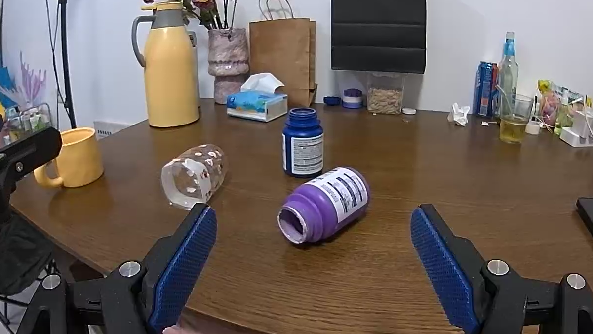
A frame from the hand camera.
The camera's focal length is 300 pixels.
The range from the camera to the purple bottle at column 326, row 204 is 29.5 centimetres.
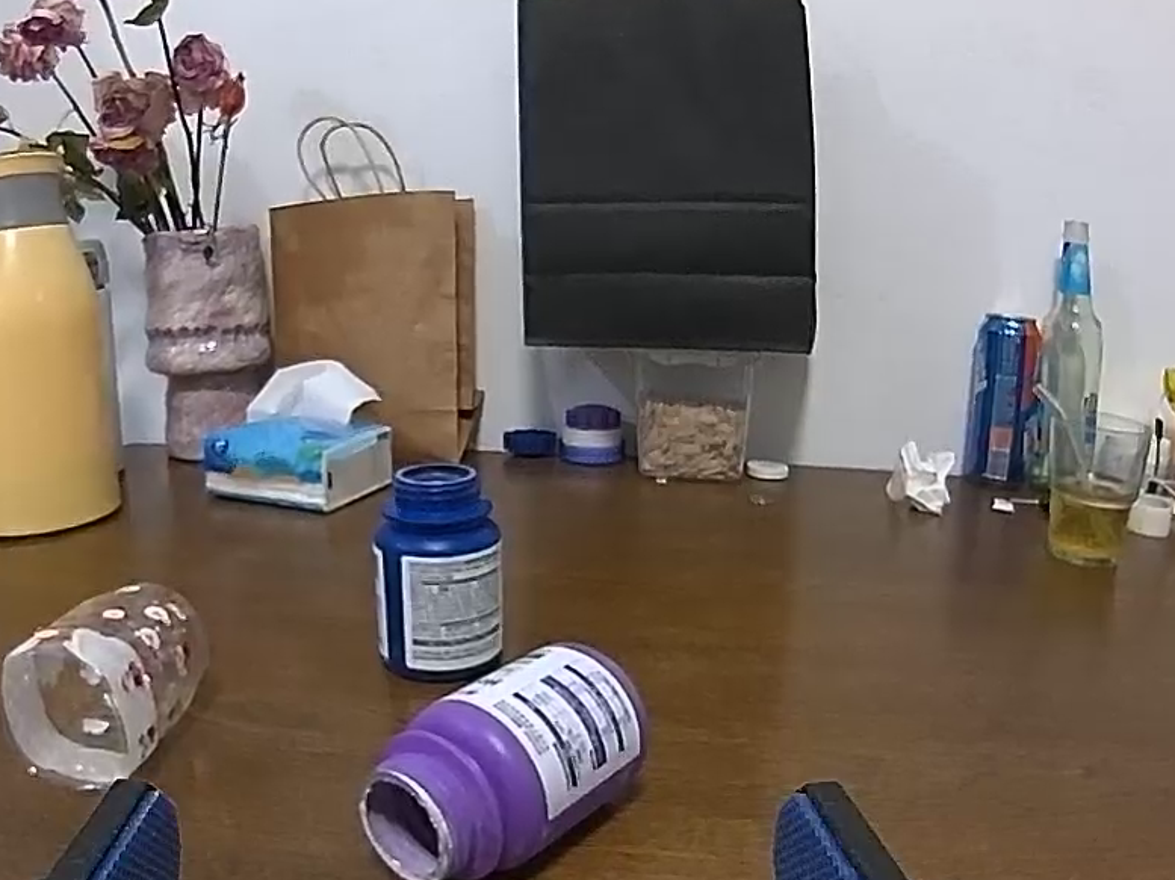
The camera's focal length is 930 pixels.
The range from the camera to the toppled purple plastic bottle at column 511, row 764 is 29.1 centimetres.
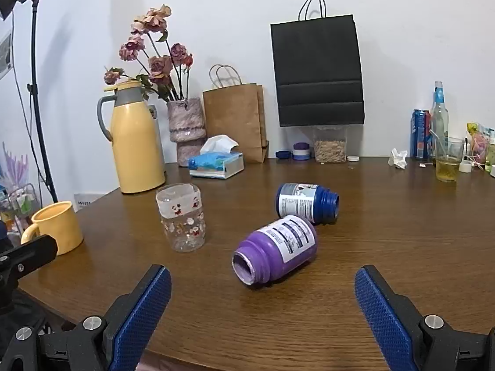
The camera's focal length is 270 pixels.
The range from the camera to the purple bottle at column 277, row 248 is 29.0 centimetres.
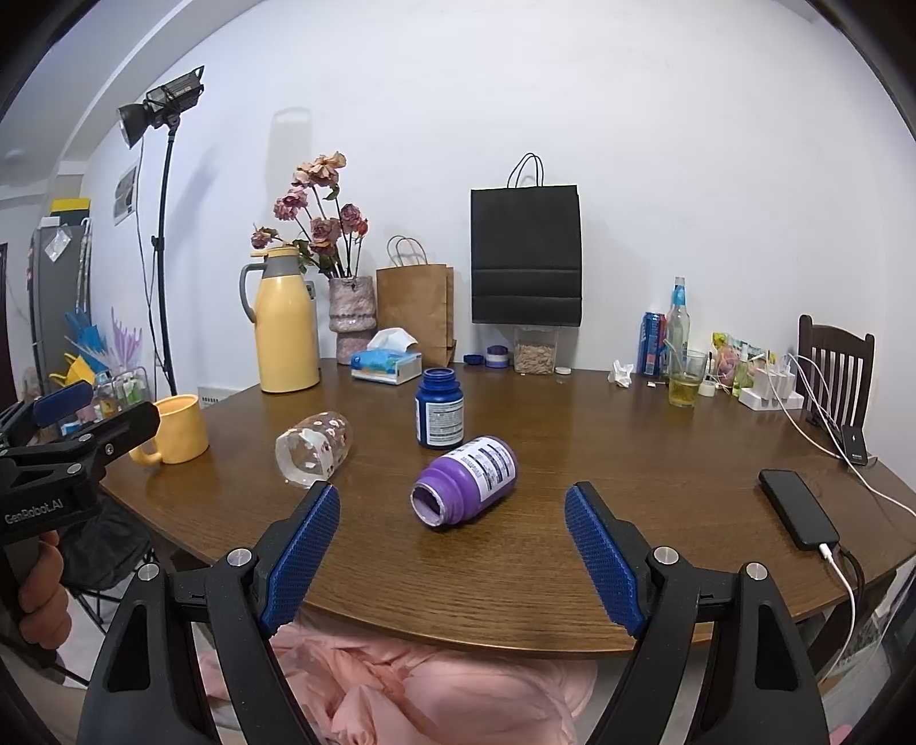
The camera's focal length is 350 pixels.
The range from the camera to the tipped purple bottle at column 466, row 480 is 29.4 centimetres.
